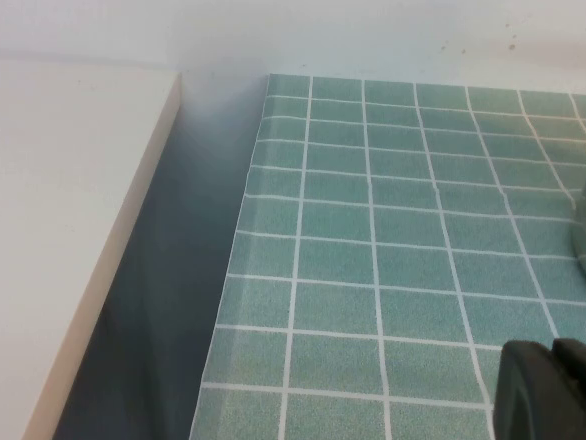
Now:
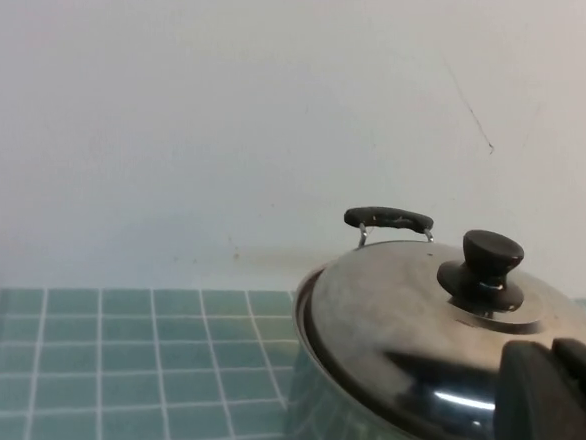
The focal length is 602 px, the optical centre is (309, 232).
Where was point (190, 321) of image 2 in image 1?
[456, 113]
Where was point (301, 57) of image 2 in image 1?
out of view
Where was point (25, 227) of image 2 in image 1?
[295, 6]
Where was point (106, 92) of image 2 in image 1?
out of view
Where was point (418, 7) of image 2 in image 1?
out of view
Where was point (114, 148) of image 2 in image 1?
out of view
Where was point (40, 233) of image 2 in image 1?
[309, 13]
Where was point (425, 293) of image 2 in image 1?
out of view
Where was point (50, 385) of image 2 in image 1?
[321, 152]
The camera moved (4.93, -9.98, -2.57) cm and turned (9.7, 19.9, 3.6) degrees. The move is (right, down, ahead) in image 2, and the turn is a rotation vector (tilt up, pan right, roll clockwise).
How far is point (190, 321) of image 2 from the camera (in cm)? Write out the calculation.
Match in image 1: (456, 113)
Lens distortion: small
Corrected for the turn = (456, 113) rotated by (-9.7, -19.9, -3.6) degrees = (238, 217)
Shift in y = 217 − 321 = -104 px
Pixels from centre = 217 − 232 = -15 px
Depth = (focal length × move down − pixels from centre × move ahead) / shift = (602 × (-9.98) − (-15) × (-2.57)) / (-104) = (-6007.96 − 38.55) / (-104) = -6046.51 / (-104) = 58.1 cm
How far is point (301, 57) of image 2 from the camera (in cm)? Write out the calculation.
Match in image 1: out of view, so can't triangulate
Depth by eye ≈ 55.6 cm
